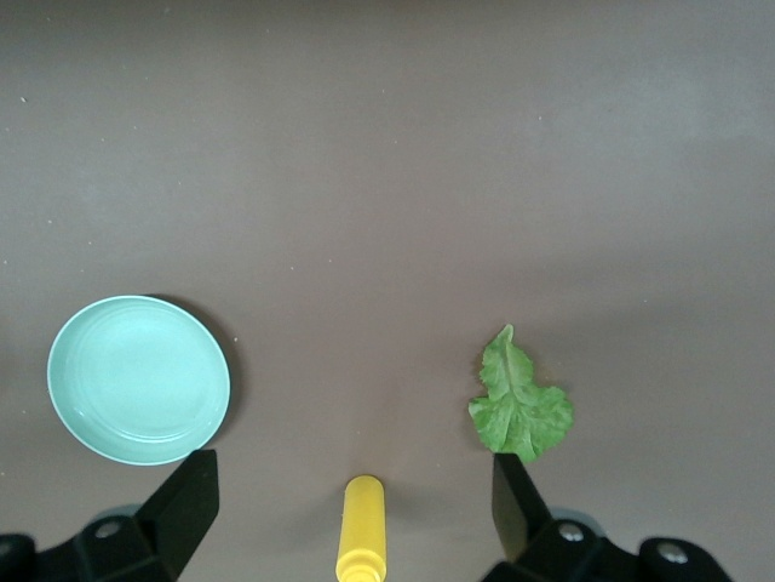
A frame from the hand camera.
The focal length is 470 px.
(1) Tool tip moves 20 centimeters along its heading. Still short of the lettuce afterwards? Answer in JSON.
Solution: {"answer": true}
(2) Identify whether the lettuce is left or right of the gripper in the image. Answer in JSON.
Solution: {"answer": "right"}
